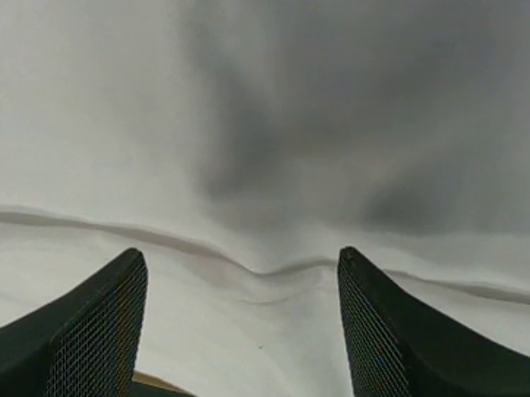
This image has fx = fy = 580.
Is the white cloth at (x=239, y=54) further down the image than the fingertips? no
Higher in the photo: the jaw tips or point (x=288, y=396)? the jaw tips
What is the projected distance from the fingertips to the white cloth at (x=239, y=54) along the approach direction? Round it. 2 cm
